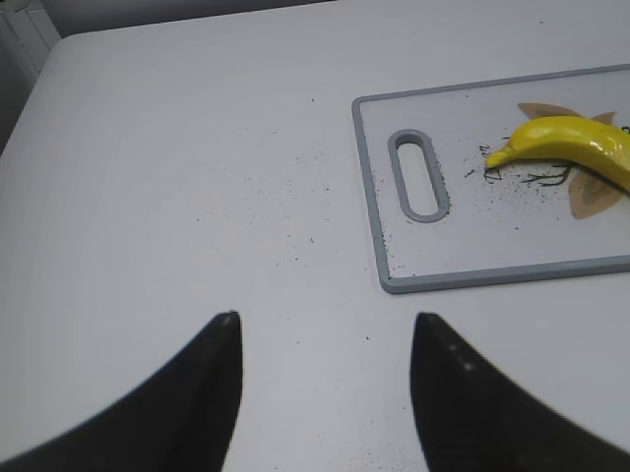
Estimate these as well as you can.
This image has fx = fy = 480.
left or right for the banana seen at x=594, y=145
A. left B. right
B. right
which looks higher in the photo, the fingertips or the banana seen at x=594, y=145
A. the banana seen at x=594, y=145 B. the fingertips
A. the banana seen at x=594, y=145
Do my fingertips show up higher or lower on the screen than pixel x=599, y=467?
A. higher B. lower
A. higher
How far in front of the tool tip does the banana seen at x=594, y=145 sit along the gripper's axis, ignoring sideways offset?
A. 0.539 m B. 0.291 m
B. 0.291 m
